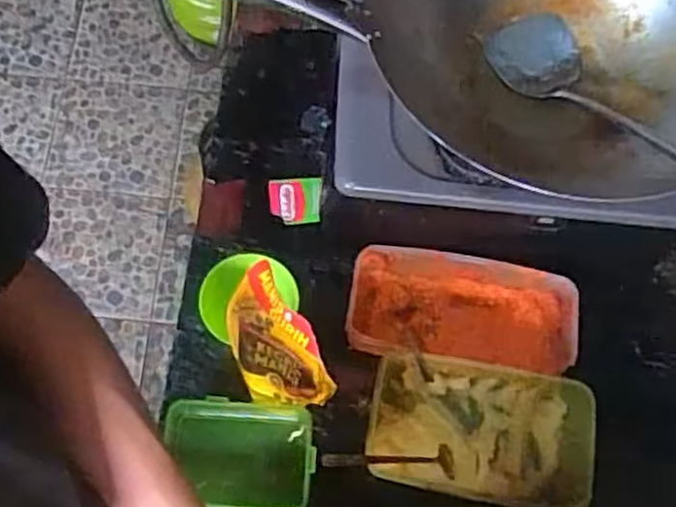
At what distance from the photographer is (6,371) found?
1.418ft

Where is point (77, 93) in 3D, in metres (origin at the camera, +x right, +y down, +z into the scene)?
(-0.628, -0.384, 1.762)

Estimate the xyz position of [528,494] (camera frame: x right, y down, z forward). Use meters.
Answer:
(0.199, 0.253, 0.791)

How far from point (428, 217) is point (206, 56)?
1071 millimetres

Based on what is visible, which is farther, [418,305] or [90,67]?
[90,67]

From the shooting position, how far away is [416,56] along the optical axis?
2.452ft

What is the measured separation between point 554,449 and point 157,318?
3.065 ft

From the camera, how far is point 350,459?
0.744 metres

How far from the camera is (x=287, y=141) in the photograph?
980 millimetres

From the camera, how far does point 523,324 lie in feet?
2.871

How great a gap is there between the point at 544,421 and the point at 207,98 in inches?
46.74

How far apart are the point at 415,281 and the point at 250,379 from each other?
239 mm

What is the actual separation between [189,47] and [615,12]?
118.3 centimetres

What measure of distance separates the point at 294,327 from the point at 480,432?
30.2 cm

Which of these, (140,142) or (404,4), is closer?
(404,4)

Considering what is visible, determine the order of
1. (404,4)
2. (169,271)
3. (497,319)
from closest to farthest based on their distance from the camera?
1. (404,4)
2. (497,319)
3. (169,271)

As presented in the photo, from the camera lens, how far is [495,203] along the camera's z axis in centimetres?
79.8

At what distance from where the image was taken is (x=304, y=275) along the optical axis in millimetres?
931

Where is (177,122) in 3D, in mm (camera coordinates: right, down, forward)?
(-376, -307, 1726)

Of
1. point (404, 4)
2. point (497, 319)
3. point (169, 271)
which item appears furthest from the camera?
point (169, 271)

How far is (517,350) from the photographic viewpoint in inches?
33.94

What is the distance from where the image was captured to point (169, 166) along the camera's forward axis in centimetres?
167.4

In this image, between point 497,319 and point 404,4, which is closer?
point 404,4
